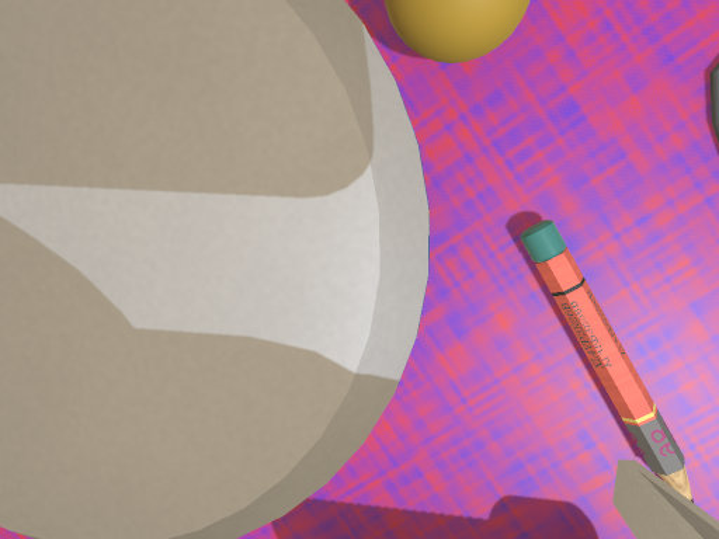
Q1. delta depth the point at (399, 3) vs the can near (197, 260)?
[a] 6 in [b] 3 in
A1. [b] 3 in

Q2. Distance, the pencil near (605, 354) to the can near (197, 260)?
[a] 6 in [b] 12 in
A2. [a] 6 in

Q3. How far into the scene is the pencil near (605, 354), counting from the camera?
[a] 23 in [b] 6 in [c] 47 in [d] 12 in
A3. [b] 6 in

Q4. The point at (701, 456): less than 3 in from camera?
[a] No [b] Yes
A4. [a] No

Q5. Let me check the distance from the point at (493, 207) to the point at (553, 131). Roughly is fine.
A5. 1 in.

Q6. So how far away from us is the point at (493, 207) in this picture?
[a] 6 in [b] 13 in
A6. [a] 6 in

